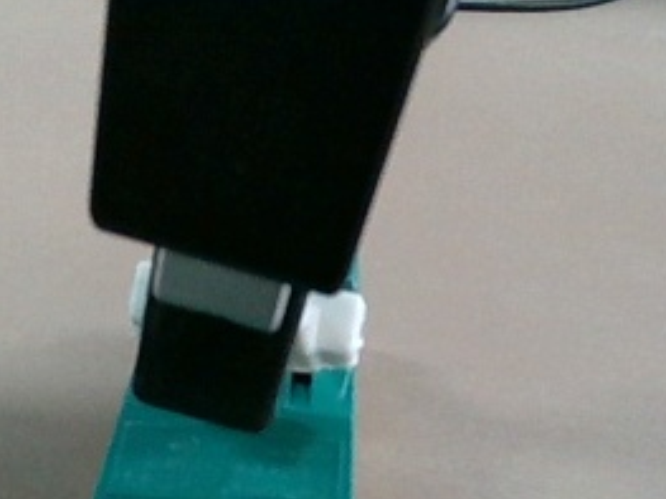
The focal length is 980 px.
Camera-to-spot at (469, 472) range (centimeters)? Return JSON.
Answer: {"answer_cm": 21.4}
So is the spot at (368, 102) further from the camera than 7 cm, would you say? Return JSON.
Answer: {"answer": true}
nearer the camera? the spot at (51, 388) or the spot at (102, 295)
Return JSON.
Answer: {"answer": "spot at (51, 388)"}
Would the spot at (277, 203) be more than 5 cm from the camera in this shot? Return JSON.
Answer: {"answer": true}
